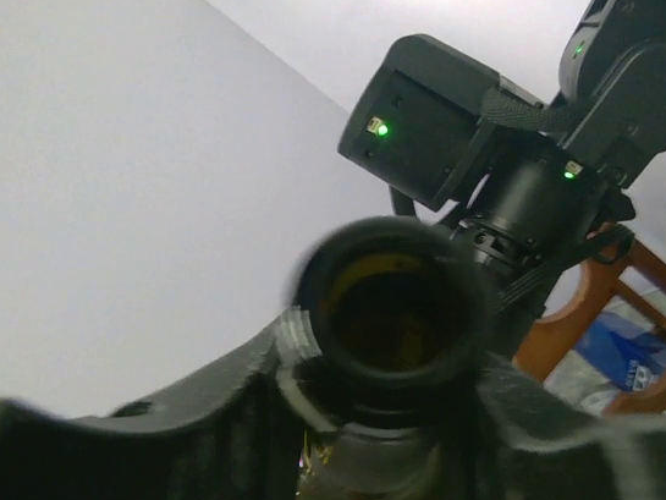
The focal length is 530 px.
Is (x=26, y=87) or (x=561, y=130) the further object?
(x=26, y=87)

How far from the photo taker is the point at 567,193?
22.8 centimetres

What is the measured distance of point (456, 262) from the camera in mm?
86

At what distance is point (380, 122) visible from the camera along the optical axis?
0.243m

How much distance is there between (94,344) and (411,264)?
677 millimetres

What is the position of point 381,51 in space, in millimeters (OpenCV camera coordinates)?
(75, -298, 793)

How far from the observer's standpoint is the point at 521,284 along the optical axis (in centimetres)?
22.9

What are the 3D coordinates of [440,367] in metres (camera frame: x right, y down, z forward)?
(0.018, 0.020, 0.086)

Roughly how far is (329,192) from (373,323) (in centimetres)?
76.8

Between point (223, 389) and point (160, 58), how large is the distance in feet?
2.836

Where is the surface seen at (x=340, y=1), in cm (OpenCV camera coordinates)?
(1.2, -36.0, 76.9)

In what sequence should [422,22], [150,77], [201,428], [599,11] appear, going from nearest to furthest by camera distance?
[201,428]
[599,11]
[422,22]
[150,77]

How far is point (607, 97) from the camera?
0.191m

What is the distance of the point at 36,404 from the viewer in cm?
63.9

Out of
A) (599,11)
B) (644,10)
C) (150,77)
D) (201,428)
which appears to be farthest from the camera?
(150,77)

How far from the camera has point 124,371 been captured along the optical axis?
67.9 cm

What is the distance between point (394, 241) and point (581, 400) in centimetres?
61.1

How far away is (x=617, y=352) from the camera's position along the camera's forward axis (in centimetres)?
60.1

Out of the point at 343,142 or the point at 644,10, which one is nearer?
the point at 644,10

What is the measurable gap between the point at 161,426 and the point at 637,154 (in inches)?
7.94

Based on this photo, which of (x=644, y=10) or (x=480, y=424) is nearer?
(x=480, y=424)

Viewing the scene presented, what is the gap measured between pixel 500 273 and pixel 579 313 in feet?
0.760

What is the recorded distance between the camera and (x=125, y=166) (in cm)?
77.2
